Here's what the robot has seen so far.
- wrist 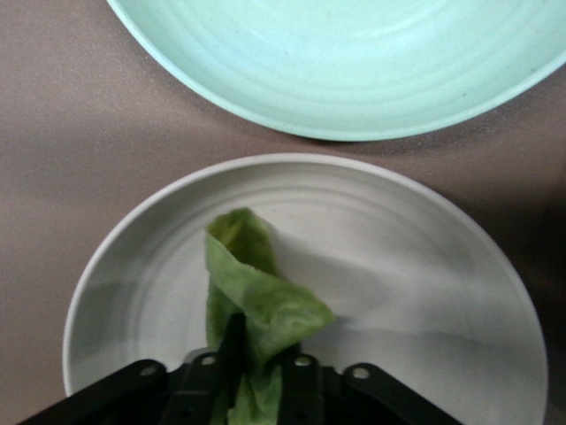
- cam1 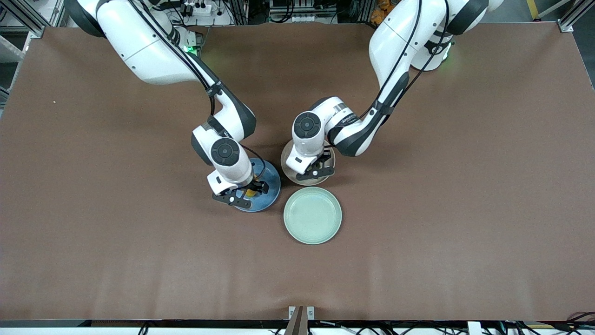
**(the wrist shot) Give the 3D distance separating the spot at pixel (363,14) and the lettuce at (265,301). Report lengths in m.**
About 0.113m apart.

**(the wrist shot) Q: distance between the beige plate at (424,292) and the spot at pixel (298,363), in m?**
Close to 0.065m.

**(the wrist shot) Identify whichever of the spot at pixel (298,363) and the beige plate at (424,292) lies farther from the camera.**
The beige plate at (424,292) is further away.

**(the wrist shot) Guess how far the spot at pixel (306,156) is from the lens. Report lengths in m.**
Its depth is about 0.120m.

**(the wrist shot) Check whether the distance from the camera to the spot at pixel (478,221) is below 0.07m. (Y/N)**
N

